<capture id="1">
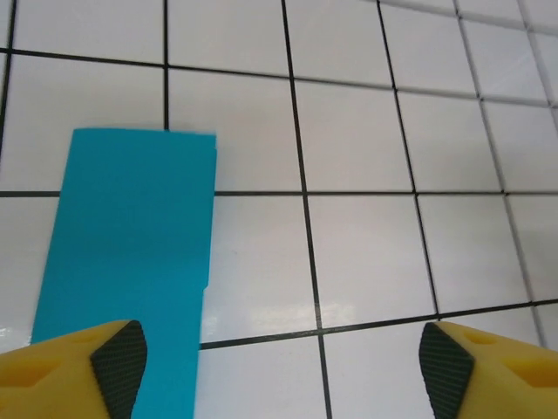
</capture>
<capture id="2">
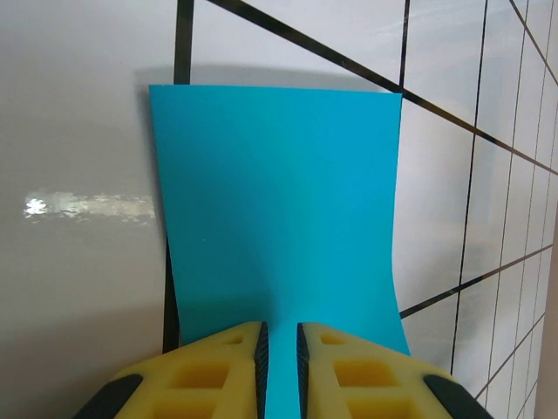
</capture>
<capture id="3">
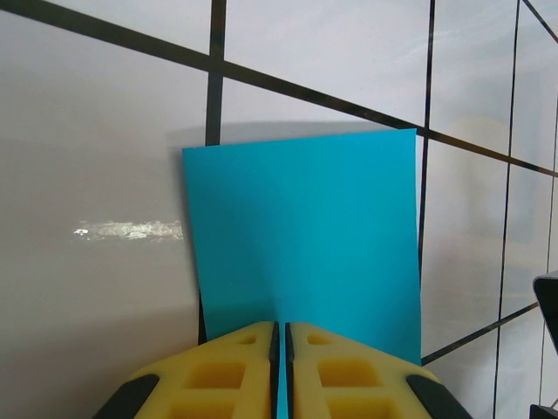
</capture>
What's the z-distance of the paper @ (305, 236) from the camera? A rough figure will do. 10 centimeters from the camera.
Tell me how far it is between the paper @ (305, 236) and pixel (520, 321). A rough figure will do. Approximately 22 centimeters.
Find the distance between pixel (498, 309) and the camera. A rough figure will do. Its depth is about 21 centimeters.
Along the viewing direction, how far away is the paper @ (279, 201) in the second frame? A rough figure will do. It's roughly 9 centimeters from the lens.
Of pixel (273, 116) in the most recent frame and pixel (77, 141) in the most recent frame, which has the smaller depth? That's pixel (77, 141) in the most recent frame.
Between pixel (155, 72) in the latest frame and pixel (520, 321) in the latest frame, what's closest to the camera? Pixel (155, 72) in the latest frame is the nearer one.
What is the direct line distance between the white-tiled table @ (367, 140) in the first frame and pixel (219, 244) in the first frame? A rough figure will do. My estimate is 15 centimeters.
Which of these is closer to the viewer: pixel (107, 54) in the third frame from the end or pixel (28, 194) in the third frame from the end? pixel (28, 194) in the third frame from the end
